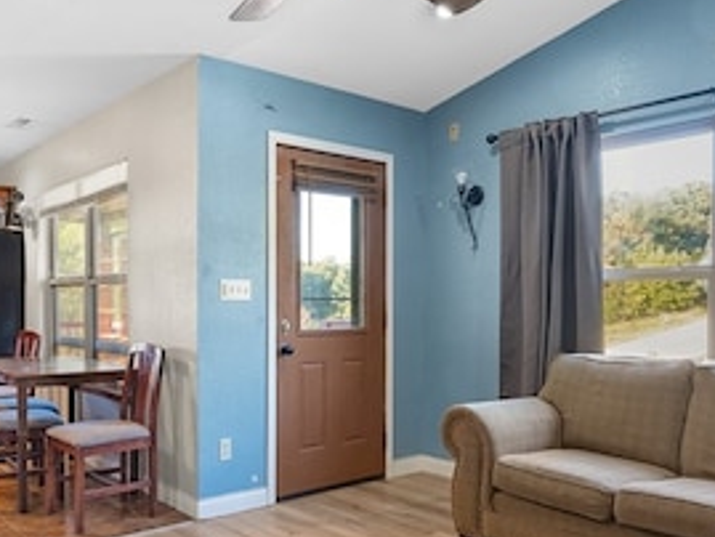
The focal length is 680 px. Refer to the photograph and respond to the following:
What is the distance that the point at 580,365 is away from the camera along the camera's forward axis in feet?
11.8

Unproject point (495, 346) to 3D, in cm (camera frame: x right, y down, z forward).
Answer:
(85, 51, 431)

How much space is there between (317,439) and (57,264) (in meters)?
2.95

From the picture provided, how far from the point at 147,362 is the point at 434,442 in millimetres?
2086

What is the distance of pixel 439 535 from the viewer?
3399 millimetres

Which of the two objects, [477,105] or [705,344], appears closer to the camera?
[705,344]

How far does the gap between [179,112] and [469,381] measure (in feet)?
8.07

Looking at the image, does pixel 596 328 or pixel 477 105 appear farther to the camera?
pixel 477 105

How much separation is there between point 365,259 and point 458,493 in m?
1.72

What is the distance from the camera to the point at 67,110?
4615 mm

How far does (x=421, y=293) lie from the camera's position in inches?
188

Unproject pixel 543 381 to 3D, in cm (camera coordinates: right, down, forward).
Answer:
(102, 64, 385)

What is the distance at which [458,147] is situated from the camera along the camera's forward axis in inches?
181

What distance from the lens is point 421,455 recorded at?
4684mm

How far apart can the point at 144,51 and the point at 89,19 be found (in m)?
0.41

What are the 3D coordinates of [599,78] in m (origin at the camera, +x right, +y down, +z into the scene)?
(1.31, -1.03, 3.92)

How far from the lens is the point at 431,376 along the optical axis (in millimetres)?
4709

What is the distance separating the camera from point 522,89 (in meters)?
4.26

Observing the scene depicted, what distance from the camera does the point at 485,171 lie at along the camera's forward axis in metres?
4.43

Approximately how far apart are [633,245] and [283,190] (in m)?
2.00

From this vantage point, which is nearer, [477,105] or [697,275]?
[697,275]
